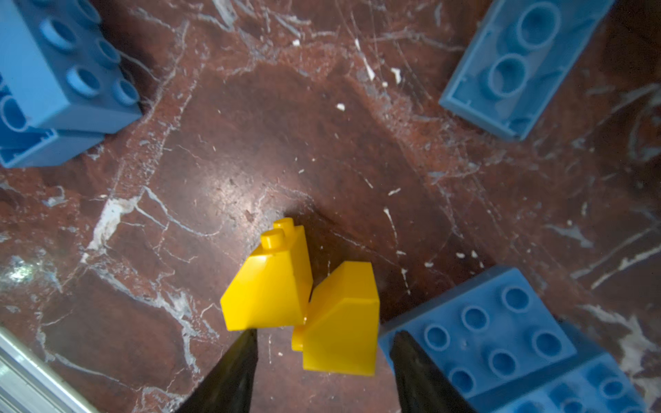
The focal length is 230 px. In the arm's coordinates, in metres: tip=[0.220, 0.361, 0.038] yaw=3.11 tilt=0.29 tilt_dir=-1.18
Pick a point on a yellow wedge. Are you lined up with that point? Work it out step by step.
Yellow wedge: pixel (344, 322)
Going straight down, the gripper lands at: (319, 341)
Gap right in the image: about 0.010 m
Gap up in the image: about 0.011 m
Image right, in the arm's axes = (cos(yaw), sin(yaw)) = (cos(3.11), sin(3.11)) = (-1.000, 0.032)
Image up, in the arm's axes = (-sin(yaw), cos(yaw)) = (-0.032, -1.000)
Move = gap right * image right + gap up * image up = 0.010 * (-1.000, 0.032) + 0.011 * (-0.032, -1.000) = (-0.010, -0.011) m
Goal = tip + move = (0.220, 0.361) + (-0.010, -0.011) = (0.210, 0.350) m
Length of the move = sqrt((-0.010)^2 + (-0.011)^2) = 0.015 m
Lined up (within 0.02 m)? 0.015 < 0.02, so yes
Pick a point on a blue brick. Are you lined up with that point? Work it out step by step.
Blue brick: pixel (493, 339)
Going straight down, the gripper lands at: (319, 341)
Gap right in the image: about 0.072 m
Gap up in the image: about -0.002 m
Image right, in the arm's axes = (cos(yaw), sin(yaw)) = (cos(3.11), sin(3.11)) = (-1.000, 0.032)
Image up, in the arm's axes = (-sin(yaw), cos(yaw)) = (-0.032, -1.000)
Move = gap right * image right + gap up * image up = 0.072 * (-1.000, 0.032) + (-0.002) * (-0.032, -1.000) = (-0.072, 0.004) m
Goal = tip + move = (0.220, 0.361) + (-0.072, 0.004) = (0.148, 0.365) m
Length of the move = sqrt((-0.072)^2 + 0.004^2) = 0.072 m
Lined up (within 0.02 m)? 0.072 >= 0.02, so no
